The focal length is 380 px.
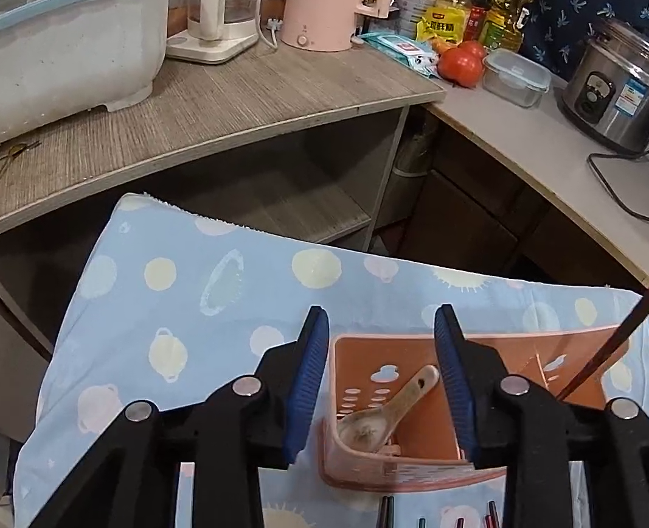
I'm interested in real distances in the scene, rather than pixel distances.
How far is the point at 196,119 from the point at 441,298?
0.357 metres

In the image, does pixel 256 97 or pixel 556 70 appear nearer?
pixel 256 97

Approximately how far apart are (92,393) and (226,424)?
27.5cm

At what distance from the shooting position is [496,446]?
6.4 centimetres

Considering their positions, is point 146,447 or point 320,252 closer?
point 146,447

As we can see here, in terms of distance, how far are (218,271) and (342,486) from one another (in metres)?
0.221

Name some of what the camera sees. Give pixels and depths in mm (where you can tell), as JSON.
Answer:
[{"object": "pale ceramic spoon", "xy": [386, 410]}, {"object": "rice cooker", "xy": [617, 89], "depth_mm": 511}, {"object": "blue patterned cloth", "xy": [185, 309], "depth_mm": 326}, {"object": "dish-drainer bin", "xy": [39, 52]}, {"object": "wooden counter", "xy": [234, 107], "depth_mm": 454}, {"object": "dark red chopstick", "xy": [611, 346]}]

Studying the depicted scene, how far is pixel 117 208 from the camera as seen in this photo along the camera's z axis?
37.5 centimetres

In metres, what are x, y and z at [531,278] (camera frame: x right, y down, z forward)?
(0.427, 0.039, 0.694)

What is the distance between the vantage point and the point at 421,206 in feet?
2.991

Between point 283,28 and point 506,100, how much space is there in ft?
1.584

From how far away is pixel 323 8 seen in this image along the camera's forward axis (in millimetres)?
557

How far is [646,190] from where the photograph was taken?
532 millimetres

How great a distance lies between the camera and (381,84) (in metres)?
0.553

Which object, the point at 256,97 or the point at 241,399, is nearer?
the point at 241,399

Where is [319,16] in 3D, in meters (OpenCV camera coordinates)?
(-0.023, -0.439, 0.569)

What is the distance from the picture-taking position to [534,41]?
35.22 inches

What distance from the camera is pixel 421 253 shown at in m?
0.983
